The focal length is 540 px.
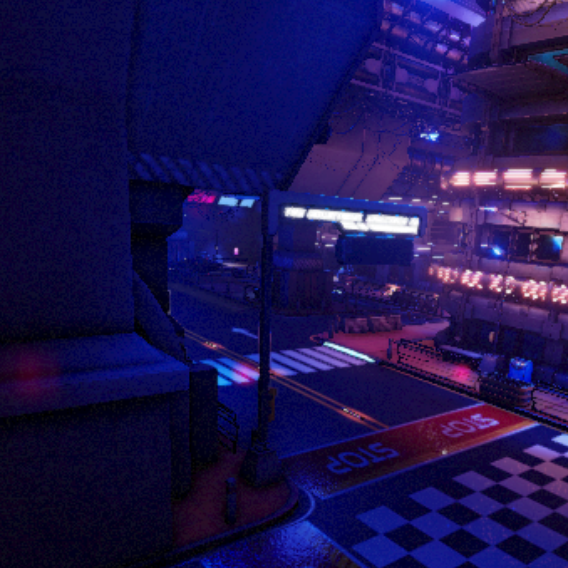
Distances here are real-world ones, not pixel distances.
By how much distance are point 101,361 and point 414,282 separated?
5036 cm

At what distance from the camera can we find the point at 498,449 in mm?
16180

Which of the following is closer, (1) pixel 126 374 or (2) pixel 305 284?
(1) pixel 126 374

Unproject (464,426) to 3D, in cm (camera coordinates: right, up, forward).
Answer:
(660, -520, 1819)

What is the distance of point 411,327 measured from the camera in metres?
35.2

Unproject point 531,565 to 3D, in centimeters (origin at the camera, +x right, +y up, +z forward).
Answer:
(538, -611, 1016)

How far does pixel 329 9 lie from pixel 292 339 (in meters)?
21.4

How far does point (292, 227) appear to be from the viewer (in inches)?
1581

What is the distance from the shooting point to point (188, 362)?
1540 cm

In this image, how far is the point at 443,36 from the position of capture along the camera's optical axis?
111ft

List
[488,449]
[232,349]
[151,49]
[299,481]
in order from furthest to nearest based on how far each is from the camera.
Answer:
[232,349]
[488,449]
[299,481]
[151,49]

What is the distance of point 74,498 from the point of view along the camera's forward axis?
9.55 metres

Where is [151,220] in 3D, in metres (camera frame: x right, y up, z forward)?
(-2.95, 1.33, 13.63)

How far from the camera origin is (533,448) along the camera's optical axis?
53.7 feet

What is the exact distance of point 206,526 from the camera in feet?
37.7

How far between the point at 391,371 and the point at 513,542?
14.2m

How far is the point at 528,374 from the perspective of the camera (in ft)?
74.2

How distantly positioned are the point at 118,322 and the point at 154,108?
14.8 ft

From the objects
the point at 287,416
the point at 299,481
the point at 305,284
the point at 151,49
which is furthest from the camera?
the point at 305,284

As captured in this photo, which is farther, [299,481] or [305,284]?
[305,284]

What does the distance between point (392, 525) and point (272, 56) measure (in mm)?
10513

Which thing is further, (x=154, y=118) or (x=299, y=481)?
(x=299, y=481)

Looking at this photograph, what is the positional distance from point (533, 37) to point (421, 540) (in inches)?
877
